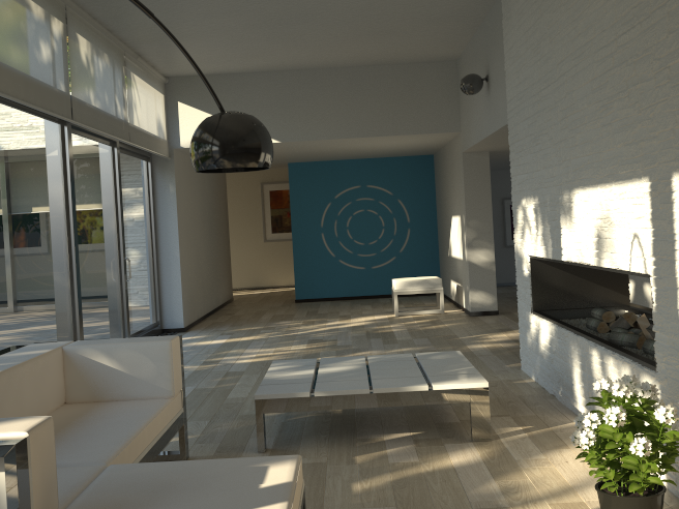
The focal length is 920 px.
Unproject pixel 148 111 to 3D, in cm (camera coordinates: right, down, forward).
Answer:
(-206, -155, 987)

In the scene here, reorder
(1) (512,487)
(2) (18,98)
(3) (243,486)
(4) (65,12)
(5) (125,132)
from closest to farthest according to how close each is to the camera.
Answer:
(3) (243,486) < (1) (512,487) < (2) (18,98) < (4) (65,12) < (5) (125,132)

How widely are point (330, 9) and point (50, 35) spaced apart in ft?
8.17

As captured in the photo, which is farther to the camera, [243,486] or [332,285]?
[332,285]

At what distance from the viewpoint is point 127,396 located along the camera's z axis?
446 cm

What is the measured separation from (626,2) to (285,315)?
898 cm

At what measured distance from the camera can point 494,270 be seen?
430 inches

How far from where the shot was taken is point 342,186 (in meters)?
14.3

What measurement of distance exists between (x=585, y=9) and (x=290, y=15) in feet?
13.0

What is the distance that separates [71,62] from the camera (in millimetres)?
7117

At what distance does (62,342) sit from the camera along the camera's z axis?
461 cm

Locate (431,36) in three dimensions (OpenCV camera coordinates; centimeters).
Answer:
(94, -224, 938)

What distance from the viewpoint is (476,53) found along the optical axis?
9301 millimetres

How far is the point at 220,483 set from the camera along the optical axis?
2.90 meters

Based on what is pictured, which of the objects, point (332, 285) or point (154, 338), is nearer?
point (154, 338)

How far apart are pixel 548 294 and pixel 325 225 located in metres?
8.13

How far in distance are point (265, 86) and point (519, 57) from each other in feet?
16.6

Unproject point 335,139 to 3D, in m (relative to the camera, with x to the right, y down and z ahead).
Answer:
(-0.04, -1.37, 10.89)

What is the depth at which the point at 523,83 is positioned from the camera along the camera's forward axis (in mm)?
6257

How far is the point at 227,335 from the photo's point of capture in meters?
10.4

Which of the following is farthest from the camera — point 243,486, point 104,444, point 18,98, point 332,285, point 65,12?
point 332,285

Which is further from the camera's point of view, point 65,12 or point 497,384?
point 65,12

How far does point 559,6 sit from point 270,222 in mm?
13355
